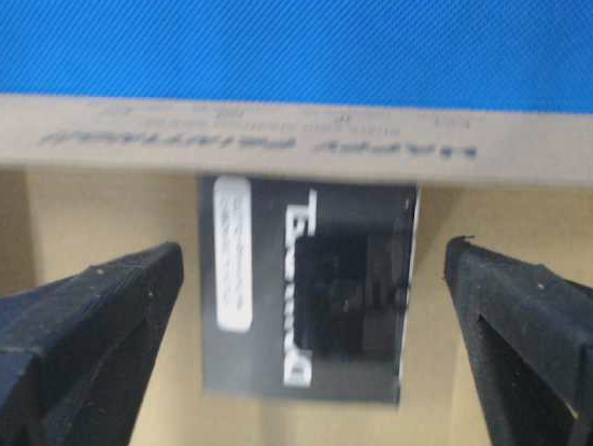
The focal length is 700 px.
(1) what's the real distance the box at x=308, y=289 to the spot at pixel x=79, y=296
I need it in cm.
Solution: Approx. 5.4 centimetres.
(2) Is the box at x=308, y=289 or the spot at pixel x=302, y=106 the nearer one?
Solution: The box at x=308, y=289.
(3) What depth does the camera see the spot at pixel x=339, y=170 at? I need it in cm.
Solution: Approx. 12.8 centimetres.
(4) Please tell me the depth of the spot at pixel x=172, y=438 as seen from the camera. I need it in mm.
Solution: Approx. 232 millimetres.
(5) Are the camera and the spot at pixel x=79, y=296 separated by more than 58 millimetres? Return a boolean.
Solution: True
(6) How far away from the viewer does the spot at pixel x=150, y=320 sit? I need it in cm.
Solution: Approx. 13.8 centimetres.
